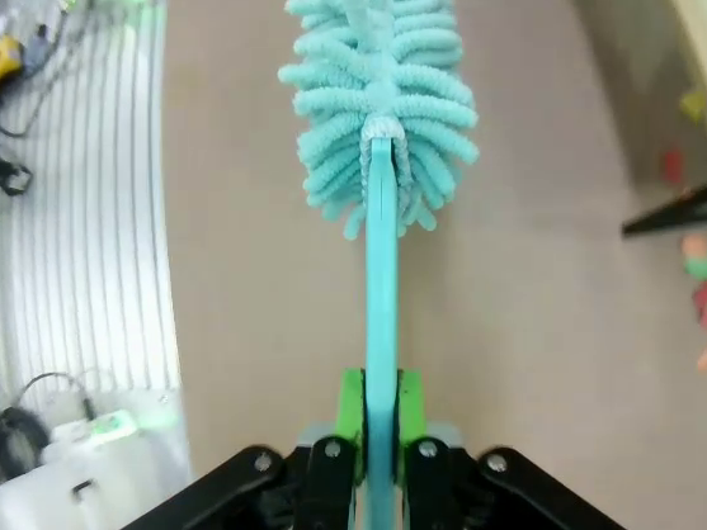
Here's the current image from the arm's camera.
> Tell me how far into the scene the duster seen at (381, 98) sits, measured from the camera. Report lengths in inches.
~5.1 in.
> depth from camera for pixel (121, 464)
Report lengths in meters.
~0.452 m.
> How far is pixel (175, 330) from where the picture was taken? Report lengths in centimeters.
~39.3 cm.
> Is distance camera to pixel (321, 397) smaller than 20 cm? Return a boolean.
False
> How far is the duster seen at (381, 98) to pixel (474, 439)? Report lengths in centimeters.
~30.5 cm.
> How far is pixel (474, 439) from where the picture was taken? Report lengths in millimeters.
~349 mm.
